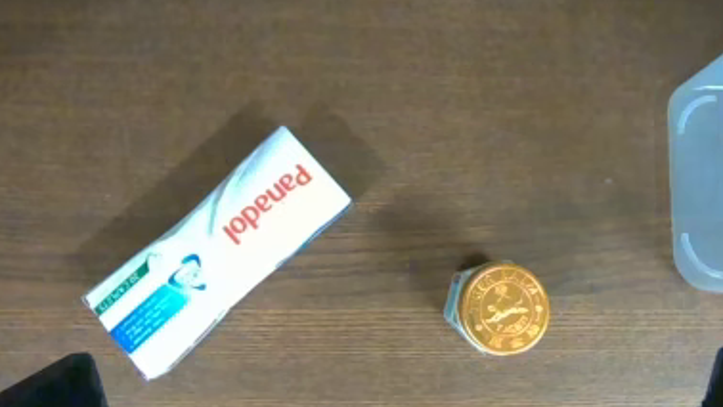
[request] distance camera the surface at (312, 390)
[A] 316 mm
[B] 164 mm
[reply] A
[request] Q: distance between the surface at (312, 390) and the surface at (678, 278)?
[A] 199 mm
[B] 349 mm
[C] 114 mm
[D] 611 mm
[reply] A
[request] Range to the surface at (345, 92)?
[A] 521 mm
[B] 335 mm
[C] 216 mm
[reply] B
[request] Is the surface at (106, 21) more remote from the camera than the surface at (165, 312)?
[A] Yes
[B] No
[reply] A
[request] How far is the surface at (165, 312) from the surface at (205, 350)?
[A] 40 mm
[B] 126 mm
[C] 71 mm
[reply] A
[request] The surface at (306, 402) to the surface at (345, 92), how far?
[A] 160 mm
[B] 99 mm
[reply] A
